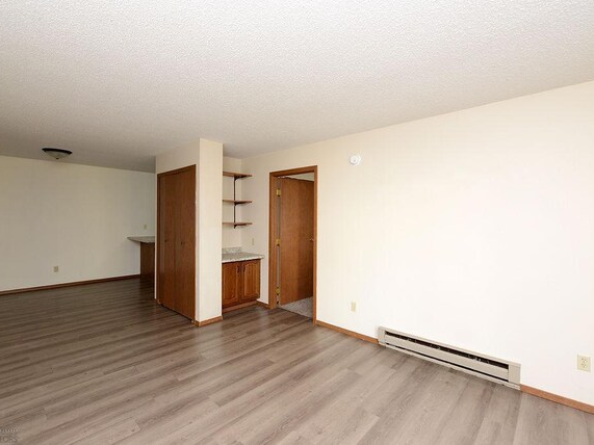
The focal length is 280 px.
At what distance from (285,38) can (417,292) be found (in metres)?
2.54

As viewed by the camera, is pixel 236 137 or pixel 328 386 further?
pixel 236 137

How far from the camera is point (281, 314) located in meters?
4.12

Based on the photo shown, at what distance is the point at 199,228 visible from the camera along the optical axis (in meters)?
3.59

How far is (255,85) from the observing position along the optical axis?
2.13 meters

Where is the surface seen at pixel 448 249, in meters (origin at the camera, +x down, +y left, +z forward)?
(0.25, -1.43, 2.73)

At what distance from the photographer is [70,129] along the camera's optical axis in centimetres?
316

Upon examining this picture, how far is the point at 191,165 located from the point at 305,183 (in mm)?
1892

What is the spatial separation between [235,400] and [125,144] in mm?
3471

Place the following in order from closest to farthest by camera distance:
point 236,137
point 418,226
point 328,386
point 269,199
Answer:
point 328,386
point 418,226
point 236,137
point 269,199

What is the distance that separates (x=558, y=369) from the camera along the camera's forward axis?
2.23 metres

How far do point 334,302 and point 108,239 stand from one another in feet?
16.4

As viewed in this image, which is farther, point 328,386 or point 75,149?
point 75,149

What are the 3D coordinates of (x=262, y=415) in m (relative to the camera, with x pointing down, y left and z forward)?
(1.35, 0.24, 1.98)

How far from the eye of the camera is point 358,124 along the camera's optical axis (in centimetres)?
303

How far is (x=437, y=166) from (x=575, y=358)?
181 cm

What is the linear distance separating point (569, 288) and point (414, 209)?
1.29 meters

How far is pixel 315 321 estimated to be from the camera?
3765 millimetres

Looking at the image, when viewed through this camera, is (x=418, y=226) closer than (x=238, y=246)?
Yes

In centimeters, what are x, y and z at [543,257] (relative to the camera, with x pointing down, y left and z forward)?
(27, -193, 229)

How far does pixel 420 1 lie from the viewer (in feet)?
4.34

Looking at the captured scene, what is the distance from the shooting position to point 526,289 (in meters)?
2.35

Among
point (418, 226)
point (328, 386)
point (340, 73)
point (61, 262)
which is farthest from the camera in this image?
point (61, 262)
